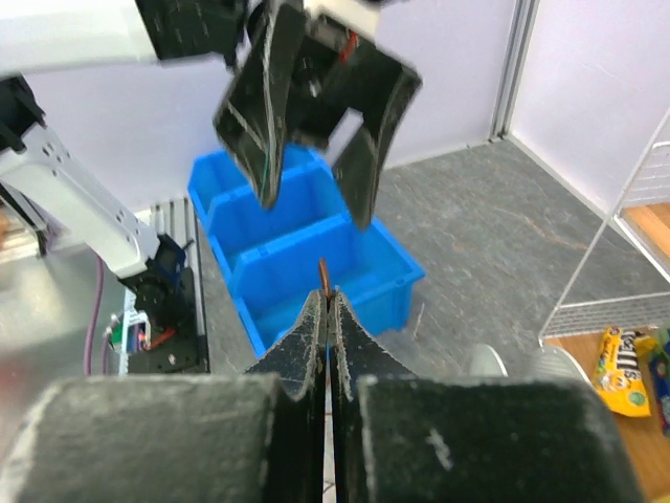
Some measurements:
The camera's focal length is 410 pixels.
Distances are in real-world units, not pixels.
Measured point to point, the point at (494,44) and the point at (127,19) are seventy-six centimetres apart.
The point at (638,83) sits sixty-three centimetres from the camera.
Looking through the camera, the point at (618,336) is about fifty-one centimetres away.
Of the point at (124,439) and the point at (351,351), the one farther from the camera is the point at (351,351).
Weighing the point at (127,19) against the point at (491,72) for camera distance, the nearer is the point at (127,19).
